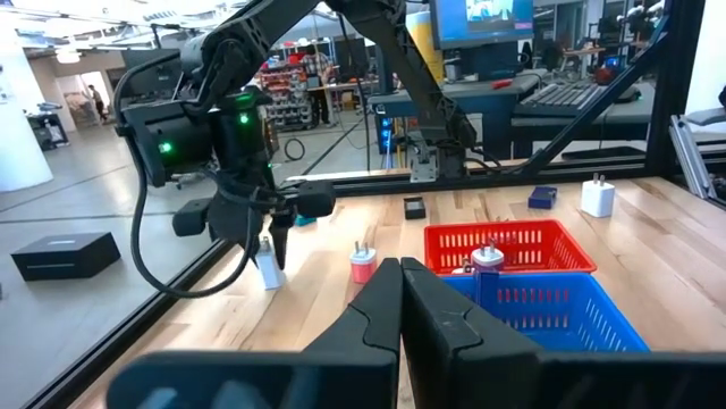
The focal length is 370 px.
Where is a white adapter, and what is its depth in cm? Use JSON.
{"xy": [598, 191], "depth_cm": 52.7}
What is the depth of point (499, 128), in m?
0.992
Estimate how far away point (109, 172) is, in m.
4.670
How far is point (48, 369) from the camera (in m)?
1.589
